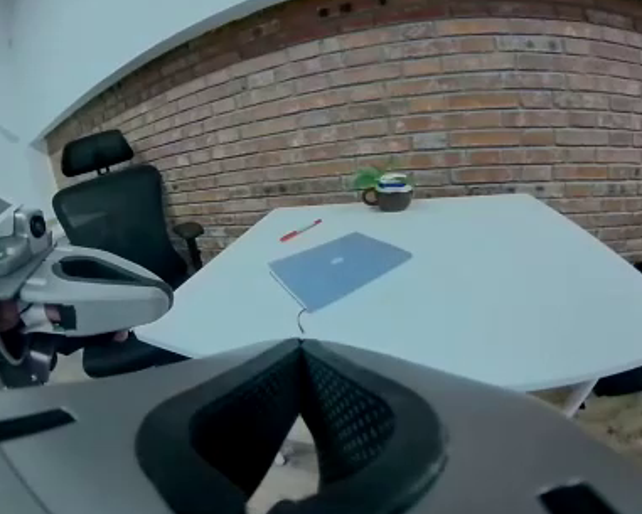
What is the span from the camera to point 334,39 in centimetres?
64.4

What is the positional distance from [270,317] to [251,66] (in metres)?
0.881

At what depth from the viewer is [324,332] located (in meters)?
0.319

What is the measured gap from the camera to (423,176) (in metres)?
0.789

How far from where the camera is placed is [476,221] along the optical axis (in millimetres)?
530

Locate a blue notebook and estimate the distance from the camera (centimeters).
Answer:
[339,268], 44.5 centimeters

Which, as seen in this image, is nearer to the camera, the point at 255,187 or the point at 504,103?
the point at 504,103

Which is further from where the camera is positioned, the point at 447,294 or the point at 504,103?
the point at 504,103

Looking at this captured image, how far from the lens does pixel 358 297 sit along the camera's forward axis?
1.211 feet

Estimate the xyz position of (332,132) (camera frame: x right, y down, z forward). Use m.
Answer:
(0.044, -0.420, 0.796)

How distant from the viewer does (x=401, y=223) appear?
1.914ft

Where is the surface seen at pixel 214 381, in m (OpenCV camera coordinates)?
(-0.032, 0.040, 0.074)

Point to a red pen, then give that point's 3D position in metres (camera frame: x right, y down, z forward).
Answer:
(300, 231), at (-0.050, -0.062, 0.627)

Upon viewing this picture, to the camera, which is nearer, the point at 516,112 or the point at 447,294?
the point at 447,294

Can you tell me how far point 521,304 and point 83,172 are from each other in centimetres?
158.8

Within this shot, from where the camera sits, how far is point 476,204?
24.39 inches

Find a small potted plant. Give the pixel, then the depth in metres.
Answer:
[388,189], 0.630 metres

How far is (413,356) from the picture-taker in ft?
0.872

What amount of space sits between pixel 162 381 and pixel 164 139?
4.185ft

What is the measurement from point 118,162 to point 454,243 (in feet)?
4.652
